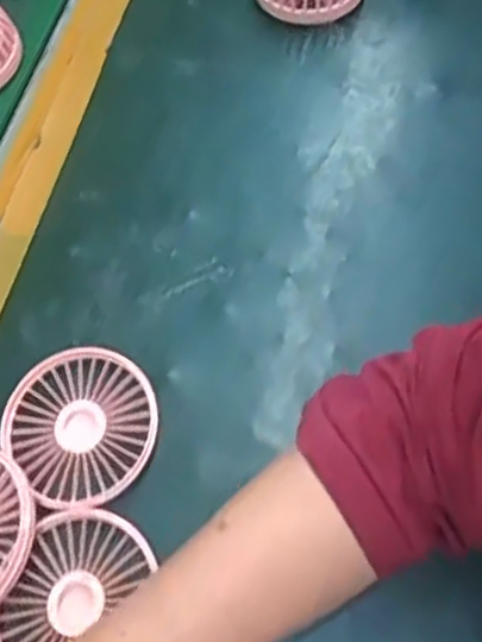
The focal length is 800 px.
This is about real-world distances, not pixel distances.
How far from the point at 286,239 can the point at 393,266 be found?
72 millimetres

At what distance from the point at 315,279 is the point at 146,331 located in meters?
0.112

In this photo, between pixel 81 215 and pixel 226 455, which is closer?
pixel 226 455

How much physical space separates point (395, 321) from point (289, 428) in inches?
3.72

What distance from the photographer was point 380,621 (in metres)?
0.442

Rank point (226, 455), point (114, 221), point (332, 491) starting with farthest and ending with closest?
point (114, 221), point (226, 455), point (332, 491)

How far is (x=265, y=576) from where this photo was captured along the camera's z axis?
1.226ft

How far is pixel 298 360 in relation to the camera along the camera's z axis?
0.499 m

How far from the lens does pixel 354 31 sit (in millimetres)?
570

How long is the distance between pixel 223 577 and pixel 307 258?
220 mm

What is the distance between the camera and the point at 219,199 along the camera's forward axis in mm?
543

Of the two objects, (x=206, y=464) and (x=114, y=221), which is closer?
(x=206, y=464)

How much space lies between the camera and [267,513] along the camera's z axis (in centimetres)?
38.6

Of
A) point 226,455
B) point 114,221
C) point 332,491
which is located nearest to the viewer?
point 332,491

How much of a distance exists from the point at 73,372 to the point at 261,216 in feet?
0.514

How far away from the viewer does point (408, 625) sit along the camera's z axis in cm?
43.9

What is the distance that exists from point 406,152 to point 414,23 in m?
0.114

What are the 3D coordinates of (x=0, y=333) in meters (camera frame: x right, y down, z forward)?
(-0.155, 0.006, 0.531)

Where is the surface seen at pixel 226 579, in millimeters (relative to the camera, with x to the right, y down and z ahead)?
(-6, 107, 370)

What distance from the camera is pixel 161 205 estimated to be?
0.547 m

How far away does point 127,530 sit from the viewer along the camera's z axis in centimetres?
46.5

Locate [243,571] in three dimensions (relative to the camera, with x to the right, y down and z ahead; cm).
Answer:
(0.1, 10.4, 37.2)
